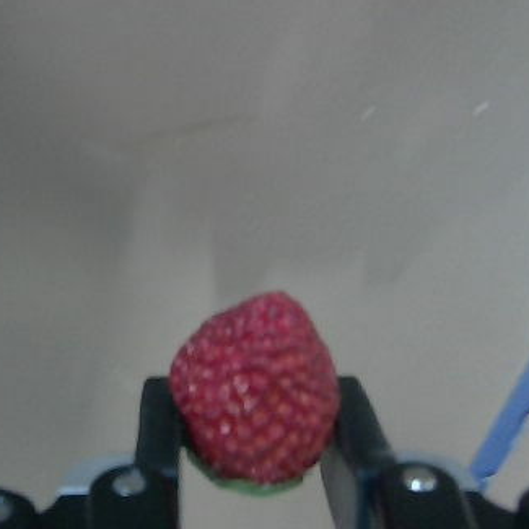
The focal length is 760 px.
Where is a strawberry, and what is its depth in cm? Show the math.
Position in the image: (256, 396)
Edges: (226, 311), (292, 481)
Size in pixels = √((292 − 226)² + (481 − 311)²) = 182 px
True size ≈ 3.4 cm
Depth = focal length × true size ÷ size in pixels = 760 × 3.4 ÷ 182 = 14.2 cm
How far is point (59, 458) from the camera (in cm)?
21.2
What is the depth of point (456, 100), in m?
0.17
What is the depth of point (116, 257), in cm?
18.2
